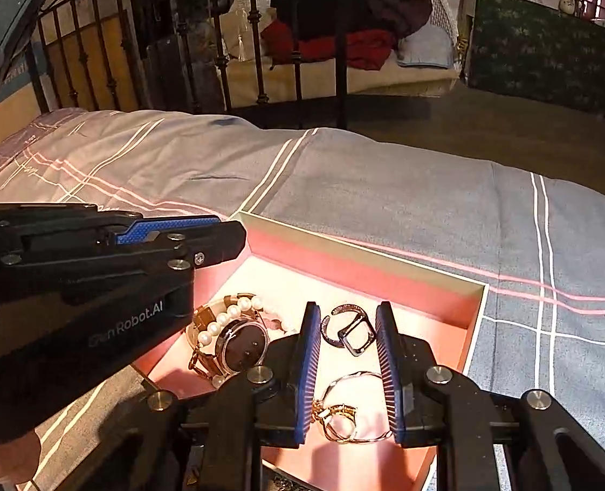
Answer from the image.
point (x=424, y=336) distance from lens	22 centimeters
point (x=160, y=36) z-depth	127 centimeters
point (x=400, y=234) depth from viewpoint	30 centimeters
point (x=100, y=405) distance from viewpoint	20 centimeters
